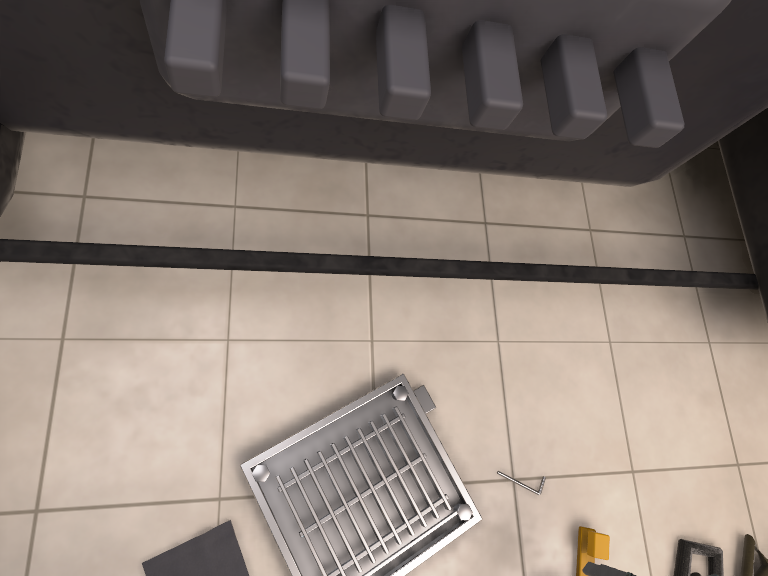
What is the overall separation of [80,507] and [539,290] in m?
1.12

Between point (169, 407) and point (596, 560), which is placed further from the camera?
point (596, 560)

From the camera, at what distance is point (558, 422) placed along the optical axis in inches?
47.05

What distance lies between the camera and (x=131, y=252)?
917 millimetres

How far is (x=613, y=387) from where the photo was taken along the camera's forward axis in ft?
4.13

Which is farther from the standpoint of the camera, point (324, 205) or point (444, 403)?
point (324, 205)

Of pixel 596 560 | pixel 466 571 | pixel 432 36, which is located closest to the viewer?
pixel 432 36

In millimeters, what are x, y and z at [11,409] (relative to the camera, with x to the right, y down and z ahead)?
(-712, 232, 942)

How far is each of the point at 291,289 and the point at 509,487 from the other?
2.206ft

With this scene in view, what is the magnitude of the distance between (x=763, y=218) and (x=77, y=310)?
1.60m

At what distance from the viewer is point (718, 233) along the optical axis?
4.916ft

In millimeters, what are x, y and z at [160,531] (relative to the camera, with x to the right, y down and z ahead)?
(-426, 464, 940)

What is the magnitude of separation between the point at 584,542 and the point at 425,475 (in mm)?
395

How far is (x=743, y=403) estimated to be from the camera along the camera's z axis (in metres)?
1.34

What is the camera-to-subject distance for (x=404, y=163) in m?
1.04

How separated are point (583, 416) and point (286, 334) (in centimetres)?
75.0

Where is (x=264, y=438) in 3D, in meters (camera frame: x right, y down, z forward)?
(-0.250, 0.315, 1.031)

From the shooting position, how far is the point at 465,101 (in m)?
0.72

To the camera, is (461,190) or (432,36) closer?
(432,36)

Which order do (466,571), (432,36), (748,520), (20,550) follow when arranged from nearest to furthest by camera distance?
1. (432,36)
2. (20,550)
3. (466,571)
4. (748,520)

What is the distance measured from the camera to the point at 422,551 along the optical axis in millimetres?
1006

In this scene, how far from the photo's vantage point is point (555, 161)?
104.8cm

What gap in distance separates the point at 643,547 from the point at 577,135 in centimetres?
103.1
